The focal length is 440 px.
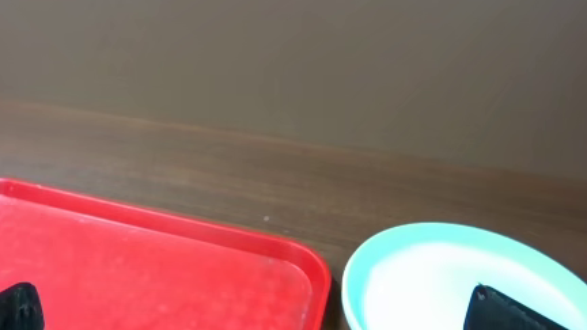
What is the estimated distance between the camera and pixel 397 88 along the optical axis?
58.6 centimetres

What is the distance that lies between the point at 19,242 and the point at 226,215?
0.198 metres

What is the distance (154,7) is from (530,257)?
0.544m

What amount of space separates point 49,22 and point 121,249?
0.460 metres

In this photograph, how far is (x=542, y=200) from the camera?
53.5cm

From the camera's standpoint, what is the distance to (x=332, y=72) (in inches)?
23.42

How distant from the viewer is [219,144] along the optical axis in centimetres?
62.0

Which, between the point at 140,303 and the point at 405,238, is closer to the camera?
the point at 140,303

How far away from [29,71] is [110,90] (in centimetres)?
16.0

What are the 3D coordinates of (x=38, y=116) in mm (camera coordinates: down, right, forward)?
(-79, -413, 675)

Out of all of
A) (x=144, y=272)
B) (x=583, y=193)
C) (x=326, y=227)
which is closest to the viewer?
(x=144, y=272)

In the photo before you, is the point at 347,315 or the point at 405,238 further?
the point at 405,238

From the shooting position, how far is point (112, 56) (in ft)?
2.155

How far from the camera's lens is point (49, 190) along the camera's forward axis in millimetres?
449

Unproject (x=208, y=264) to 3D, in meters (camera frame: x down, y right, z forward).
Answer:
(0.087, -0.075, 0.387)

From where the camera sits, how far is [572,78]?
0.537 meters

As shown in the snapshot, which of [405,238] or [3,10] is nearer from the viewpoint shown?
[405,238]

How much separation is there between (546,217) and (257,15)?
16.47 inches

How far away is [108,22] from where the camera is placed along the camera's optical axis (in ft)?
2.073

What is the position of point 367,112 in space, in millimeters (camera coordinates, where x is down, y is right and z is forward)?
(-73, 99, 608)

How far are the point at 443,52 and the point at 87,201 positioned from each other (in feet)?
1.472

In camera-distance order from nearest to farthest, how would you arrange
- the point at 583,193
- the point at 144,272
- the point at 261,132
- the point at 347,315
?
the point at 347,315 → the point at 144,272 → the point at 583,193 → the point at 261,132

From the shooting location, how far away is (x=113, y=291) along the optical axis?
1.141 feet
